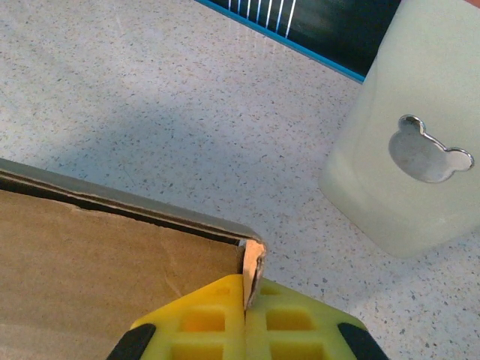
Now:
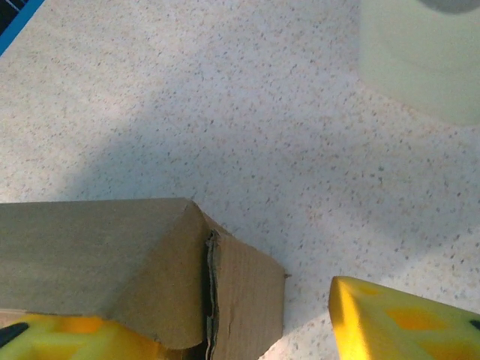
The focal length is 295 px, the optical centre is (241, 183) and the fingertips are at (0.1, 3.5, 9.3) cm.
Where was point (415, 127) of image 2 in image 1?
[358, 247]
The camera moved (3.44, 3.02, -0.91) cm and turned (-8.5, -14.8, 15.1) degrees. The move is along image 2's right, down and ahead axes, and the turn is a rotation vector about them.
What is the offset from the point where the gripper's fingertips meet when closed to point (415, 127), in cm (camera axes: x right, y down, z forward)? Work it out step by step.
Match in image 1: (358, 247)
Lens distortion: small
Without the rotation = (358, 247) rotated by (8.5, 14.8, -15.1) degrees = (465, 161)
Shift in x = 465 − 415 = 50 px
Pixels from centre = 465 − 241 = 224 px
Depth = (focal length × move right − pixels from centre × move ahead) ÷ shift = (295 × 3.44 − 224 × (-0.91)) ÷ 50 = (1014.8 − (-203.84)) ÷ 50 = 1218.64 ÷ 50 = 24.4 cm
Right of the camera ≈ 14.6 cm
Down from the camera ≈ -4.6 cm
Offset = (right, down, depth) − fingertips = (14.6, -4.6, 24.4) − (0.1, 3.5, 9.3) = (14.5, -8.1, 15.1) cm
Would the fingertips close on that exact spot? no
